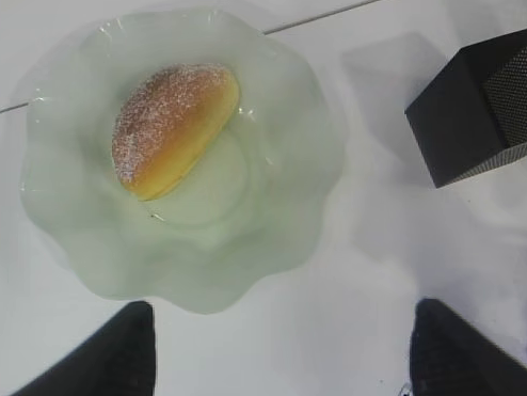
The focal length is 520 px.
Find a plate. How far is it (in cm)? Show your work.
Pixel: (73, 238)
Opposite edges: (26, 148), (342, 167)
Apparent size = sqrt((342 - 26)**2 + (167 - 148)**2) = 317 px
Real size ~ 21.7 cm
Distance = focal length * real size / apparent size = 520 * 21.7 / 317 = 35.6 cm
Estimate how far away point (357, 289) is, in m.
0.41
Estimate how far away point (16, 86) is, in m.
0.42
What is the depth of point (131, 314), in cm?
10.9
